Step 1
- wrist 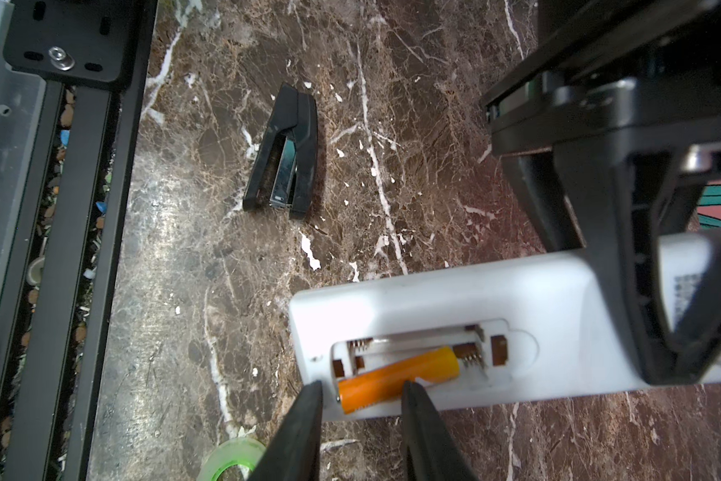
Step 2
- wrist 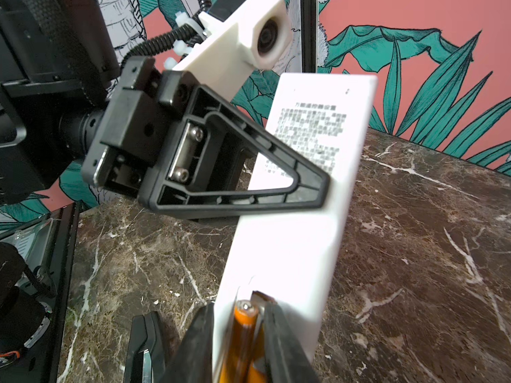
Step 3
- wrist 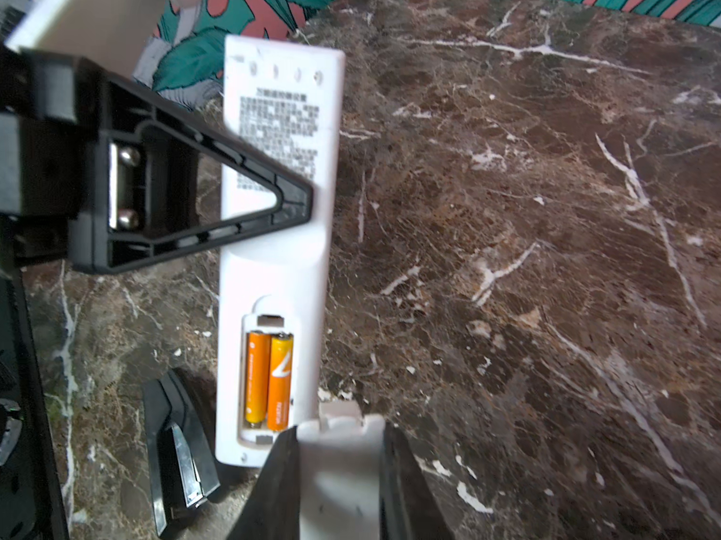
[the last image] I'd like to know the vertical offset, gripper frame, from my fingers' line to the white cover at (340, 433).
11mm up.
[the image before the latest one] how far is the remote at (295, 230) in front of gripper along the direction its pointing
22mm.
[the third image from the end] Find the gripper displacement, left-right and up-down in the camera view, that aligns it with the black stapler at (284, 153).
58mm left, then 42mm up.
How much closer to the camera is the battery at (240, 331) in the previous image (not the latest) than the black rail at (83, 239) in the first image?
106mm.
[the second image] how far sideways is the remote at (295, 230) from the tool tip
27mm right.
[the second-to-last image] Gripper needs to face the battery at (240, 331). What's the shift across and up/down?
2mm right, then 5mm down.
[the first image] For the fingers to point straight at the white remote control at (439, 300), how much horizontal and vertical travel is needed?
28mm right, then 28mm up.
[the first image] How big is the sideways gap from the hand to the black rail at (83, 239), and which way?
195mm left.
